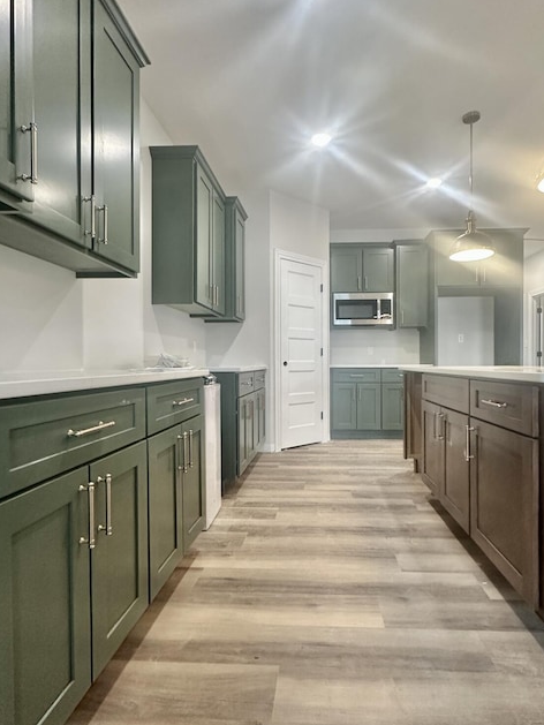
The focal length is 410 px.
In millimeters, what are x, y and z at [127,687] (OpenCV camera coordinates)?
(-430, 980, 1273)

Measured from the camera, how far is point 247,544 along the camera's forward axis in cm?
221

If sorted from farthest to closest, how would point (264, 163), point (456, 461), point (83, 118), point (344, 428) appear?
1. point (344, 428)
2. point (264, 163)
3. point (456, 461)
4. point (83, 118)

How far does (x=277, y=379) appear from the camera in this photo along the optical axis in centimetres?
449

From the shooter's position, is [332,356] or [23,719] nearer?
[23,719]

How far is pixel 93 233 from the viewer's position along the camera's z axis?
1.63m

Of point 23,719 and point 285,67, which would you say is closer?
point 23,719

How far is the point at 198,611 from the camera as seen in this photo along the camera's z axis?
1.63m

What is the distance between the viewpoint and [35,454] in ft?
3.13

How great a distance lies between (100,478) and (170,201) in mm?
2314

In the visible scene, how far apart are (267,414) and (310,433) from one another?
0.69m

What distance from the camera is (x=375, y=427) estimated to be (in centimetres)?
514

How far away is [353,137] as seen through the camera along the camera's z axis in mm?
3449

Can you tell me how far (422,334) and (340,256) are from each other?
1.57 m

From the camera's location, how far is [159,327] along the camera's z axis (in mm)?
3161

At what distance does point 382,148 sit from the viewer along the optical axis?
361 centimetres

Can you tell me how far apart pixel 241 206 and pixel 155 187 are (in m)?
1.36

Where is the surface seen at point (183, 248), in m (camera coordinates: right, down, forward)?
(-0.61, -0.80, 2.97)

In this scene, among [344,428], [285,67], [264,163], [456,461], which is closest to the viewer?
[456,461]

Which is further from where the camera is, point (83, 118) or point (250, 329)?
point (250, 329)

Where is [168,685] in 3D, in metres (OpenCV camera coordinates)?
(-0.31, 0.98, 1.27)

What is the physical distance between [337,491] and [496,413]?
1686 millimetres

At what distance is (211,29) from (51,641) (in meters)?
2.85
